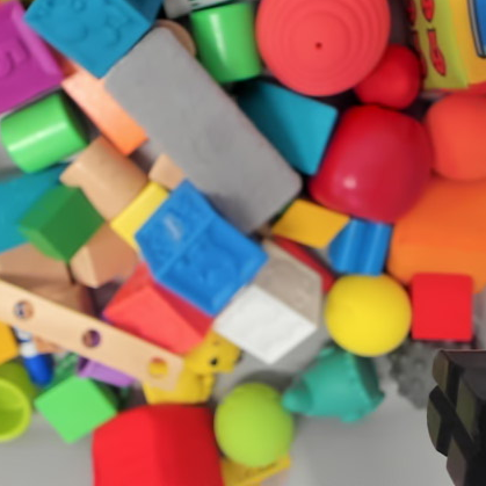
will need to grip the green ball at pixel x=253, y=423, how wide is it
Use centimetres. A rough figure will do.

Something like 6 centimetres.

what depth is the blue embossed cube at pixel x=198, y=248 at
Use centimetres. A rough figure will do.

It's 34 centimetres away.

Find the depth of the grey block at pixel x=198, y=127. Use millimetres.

I'd say 344 millimetres.

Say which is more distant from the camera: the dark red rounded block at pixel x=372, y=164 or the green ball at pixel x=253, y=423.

I'd go with the green ball.

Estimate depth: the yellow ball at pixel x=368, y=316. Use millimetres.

About 404 millimetres from the camera.

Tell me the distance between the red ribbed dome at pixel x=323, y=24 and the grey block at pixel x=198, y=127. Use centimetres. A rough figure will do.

That's roughly 9 centimetres.

